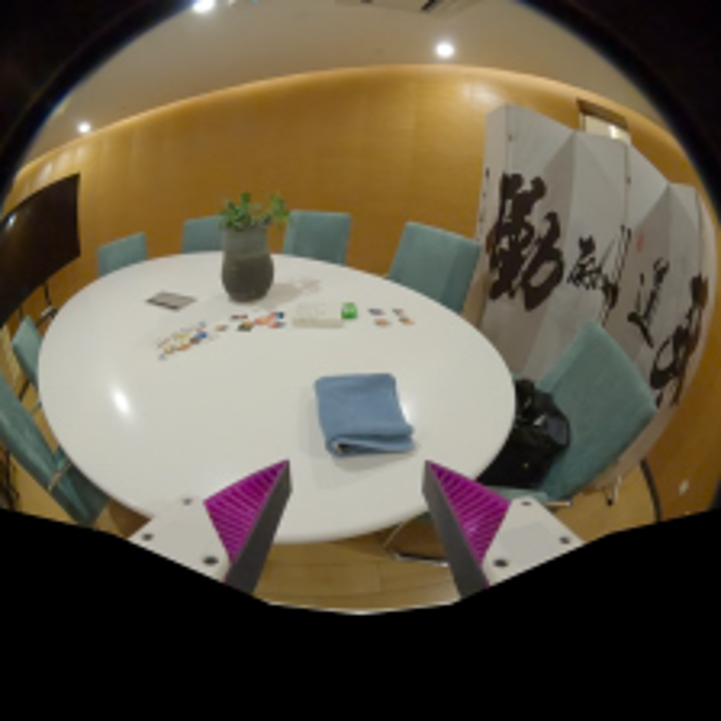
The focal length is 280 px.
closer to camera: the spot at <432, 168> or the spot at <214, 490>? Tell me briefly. Looks like the spot at <214, 490>.
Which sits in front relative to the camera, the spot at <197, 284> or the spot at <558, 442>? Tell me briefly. The spot at <558, 442>, I think.
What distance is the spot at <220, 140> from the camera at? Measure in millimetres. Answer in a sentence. That's 2154 mm.
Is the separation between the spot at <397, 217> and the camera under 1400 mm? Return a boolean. False
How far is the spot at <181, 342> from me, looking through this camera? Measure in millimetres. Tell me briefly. Around 734 mm.
